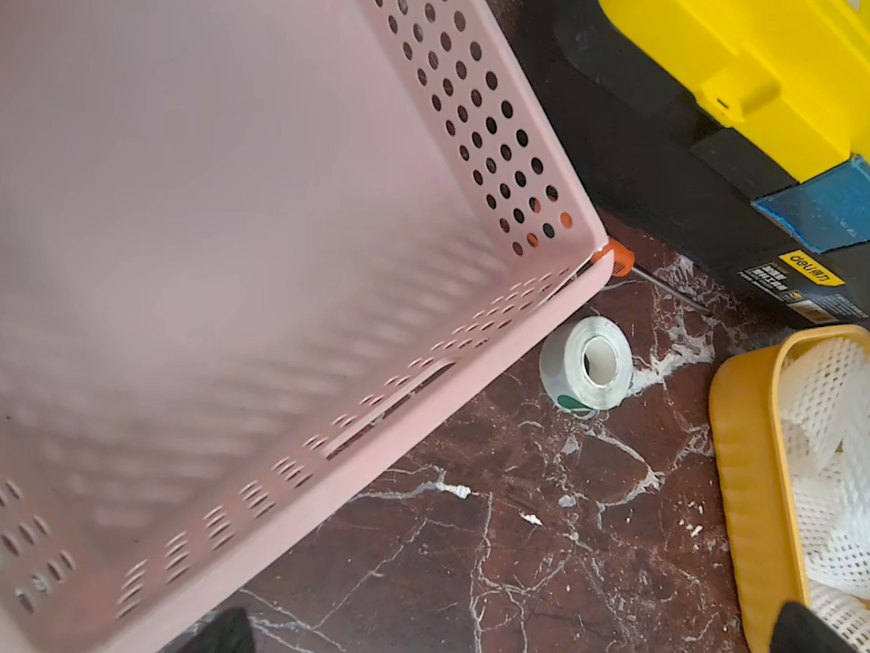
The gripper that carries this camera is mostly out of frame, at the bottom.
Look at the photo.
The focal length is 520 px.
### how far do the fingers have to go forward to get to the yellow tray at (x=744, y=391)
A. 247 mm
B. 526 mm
A. 247 mm

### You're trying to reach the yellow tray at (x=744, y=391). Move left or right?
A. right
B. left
A. right

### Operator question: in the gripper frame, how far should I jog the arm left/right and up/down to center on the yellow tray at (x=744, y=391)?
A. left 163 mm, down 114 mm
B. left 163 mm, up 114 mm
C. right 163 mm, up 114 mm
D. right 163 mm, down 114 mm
D. right 163 mm, down 114 mm

